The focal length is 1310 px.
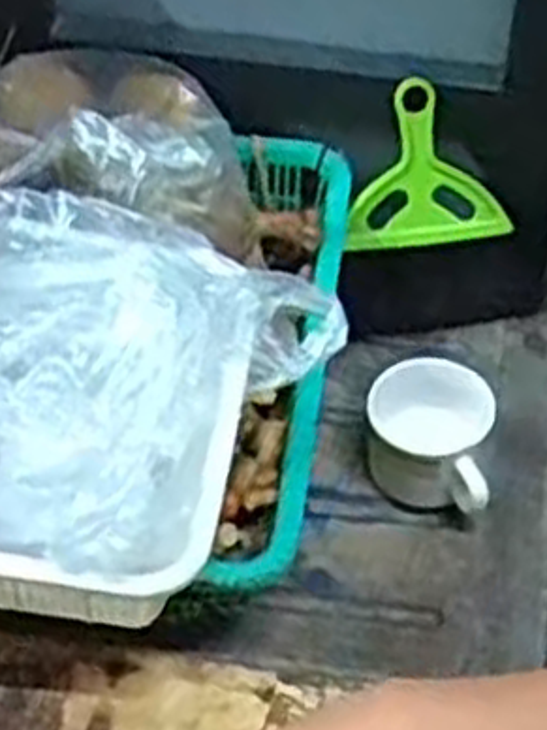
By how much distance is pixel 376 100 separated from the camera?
0.96 meters

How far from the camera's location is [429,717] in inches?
18.01

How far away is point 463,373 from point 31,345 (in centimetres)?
30.4

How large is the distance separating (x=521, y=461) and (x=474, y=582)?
0.361ft

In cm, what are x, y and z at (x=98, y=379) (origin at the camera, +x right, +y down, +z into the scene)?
(-9.0, 0.7, 69.1)

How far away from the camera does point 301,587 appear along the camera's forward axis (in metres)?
0.84

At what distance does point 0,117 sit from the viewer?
2.858 feet

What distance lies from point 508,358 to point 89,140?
348mm

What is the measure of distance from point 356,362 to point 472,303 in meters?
0.10

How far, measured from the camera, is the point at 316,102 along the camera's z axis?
3.196ft

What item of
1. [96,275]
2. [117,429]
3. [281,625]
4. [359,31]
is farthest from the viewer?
[359,31]

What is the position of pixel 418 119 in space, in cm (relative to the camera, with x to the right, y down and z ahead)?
(10.3, -17.4, 91.8)

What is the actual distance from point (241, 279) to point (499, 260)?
33.9 centimetres

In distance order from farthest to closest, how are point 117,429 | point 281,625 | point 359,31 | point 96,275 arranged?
point 359,31, point 281,625, point 96,275, point 117,429

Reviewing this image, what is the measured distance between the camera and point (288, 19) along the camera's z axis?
0.94 meters

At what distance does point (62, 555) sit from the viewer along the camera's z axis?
2.018 ft

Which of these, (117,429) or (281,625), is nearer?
(117,429)

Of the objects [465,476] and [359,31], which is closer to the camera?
[465,476]

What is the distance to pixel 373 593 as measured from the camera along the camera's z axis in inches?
33.07

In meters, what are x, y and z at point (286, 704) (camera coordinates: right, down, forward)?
(0.008, 0.183, 0.709)

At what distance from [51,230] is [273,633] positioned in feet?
0.92

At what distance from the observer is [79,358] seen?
69.9 cm

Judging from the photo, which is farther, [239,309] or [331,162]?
[331,162]
